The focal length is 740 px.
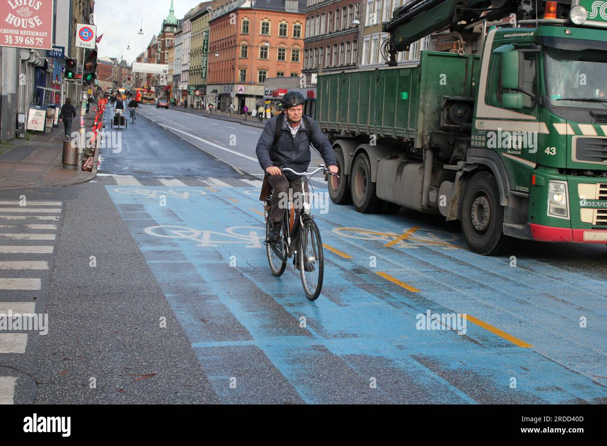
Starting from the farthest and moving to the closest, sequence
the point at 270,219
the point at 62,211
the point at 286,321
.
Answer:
1. the point at 62,211
2. the point at 270,219
3. the point at 286,321

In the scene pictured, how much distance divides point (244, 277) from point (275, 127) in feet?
5.68

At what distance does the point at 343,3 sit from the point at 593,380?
71.2m

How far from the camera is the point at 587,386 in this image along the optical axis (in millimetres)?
5168

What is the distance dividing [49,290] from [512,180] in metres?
5.99

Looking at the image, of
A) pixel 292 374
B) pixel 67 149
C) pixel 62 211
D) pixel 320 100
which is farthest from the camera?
pixel 67 149

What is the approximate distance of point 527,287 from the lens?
8508 mm

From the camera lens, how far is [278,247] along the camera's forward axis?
27.1 ft

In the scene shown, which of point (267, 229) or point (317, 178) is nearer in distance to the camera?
point (267, 229)

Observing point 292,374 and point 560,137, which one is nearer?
point 292,374

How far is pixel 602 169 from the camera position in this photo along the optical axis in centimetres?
927

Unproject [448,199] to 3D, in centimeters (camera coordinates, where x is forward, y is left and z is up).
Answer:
(1149, -225, 37)

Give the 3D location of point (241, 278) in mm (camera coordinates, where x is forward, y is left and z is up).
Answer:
(8344, 696, -622)

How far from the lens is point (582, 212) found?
928 centimetres

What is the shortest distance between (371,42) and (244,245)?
5732cm

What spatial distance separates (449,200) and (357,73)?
4.46 m

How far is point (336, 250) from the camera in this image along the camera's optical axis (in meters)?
10.4

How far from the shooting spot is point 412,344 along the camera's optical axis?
6031 mm

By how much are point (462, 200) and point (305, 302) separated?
460 cm

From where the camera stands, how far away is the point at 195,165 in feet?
80.3

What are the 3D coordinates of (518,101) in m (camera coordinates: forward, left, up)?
(9.59, -2.79, 1.57)

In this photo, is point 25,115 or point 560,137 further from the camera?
point 25,115
